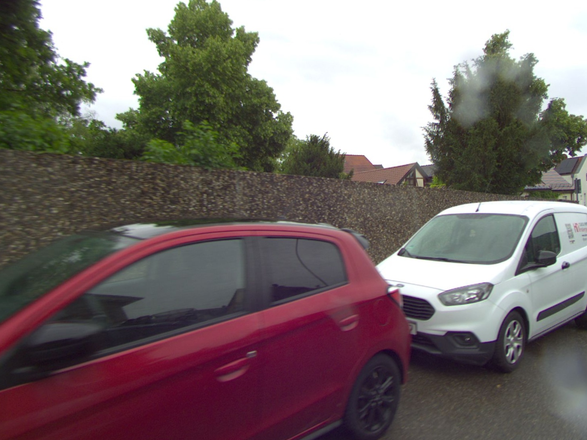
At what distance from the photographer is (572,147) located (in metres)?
21.2

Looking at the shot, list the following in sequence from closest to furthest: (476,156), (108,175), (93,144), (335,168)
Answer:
1. (108,175)
2. (476,156)
3. (93,144)
4. (335,168)

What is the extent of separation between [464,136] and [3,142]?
1557cm

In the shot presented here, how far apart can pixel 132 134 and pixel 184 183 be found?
12.7 metres

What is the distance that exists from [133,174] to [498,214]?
4880 mm

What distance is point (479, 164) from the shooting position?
583 inches

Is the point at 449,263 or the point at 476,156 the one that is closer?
the point at 449,263

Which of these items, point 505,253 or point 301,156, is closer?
point 505,253

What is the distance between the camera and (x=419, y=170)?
35471 millimetres

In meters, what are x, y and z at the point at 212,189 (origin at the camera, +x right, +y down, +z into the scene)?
(-1.28, -0.47, 6.40)

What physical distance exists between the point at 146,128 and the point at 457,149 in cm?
1337

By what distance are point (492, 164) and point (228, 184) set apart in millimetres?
12738

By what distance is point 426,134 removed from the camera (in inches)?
637

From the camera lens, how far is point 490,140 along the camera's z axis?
572 inches

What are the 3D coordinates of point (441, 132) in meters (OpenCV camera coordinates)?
(6.28, -3.57, 16.57)

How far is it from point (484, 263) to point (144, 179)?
15.0 ft

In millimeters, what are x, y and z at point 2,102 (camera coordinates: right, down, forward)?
(-7614, -2962, 10737)

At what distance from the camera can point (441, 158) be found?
1620 centimetres

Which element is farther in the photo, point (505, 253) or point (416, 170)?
point (416, 170)

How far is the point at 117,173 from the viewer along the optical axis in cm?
555

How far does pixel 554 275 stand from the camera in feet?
14.4

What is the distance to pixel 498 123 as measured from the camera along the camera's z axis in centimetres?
1459

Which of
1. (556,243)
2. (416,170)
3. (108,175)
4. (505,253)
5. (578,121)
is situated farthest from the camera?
(416,170)
